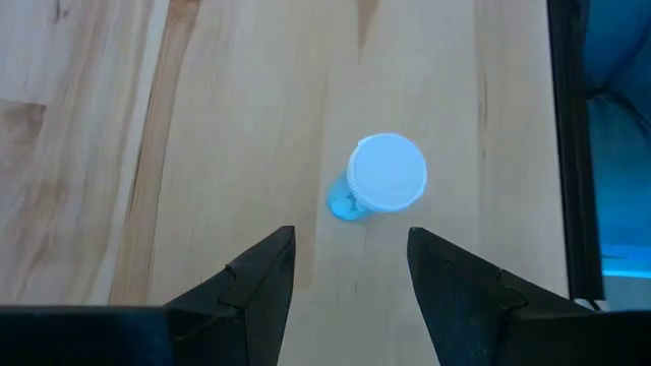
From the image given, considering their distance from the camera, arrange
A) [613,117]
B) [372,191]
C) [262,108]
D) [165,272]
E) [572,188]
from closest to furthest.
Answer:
[372,191] < [165,272] < [262,108] < [572,188] < [613,117]

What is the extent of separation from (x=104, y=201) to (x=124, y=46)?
0.270 ft

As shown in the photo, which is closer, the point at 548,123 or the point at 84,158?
the point at 84,158

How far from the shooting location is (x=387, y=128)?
7.40 inches

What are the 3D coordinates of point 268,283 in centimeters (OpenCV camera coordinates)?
(-1.3, 2.1, 7.0)

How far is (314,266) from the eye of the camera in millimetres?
168

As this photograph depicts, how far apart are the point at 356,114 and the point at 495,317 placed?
0.463 feet

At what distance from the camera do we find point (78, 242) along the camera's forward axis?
15.2 centimetres

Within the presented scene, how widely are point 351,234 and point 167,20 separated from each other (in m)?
0.152

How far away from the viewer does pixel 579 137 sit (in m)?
0.206

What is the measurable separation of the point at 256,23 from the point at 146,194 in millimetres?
111

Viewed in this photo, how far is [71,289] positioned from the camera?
0.485 feet

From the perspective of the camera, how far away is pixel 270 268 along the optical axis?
7.3 cm

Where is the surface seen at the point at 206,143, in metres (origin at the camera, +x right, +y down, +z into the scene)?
(-0.062, -0.022, 0.170)

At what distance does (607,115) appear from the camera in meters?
0.419

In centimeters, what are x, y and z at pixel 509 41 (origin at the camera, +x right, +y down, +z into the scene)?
(11.8, -9.4, 21.3)

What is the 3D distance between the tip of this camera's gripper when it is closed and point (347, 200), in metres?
0.044

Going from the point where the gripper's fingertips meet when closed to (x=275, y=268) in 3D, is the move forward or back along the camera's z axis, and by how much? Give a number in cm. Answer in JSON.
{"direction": "back", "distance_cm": 3.4}

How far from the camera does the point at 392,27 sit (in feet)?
0.657

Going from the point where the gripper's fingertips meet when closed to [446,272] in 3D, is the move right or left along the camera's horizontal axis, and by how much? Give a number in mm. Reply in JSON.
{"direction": "right", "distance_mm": 19}

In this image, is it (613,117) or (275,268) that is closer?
(275,268)

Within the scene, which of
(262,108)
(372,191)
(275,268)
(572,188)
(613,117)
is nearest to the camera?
(275,268)

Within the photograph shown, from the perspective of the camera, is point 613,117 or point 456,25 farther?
point 613,117

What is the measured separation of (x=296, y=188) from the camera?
173 mm

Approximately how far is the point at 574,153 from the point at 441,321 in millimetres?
182

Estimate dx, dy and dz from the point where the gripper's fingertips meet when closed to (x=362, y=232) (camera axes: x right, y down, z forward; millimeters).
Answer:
(8, 6, 65)

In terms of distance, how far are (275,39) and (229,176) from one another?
8.3cm
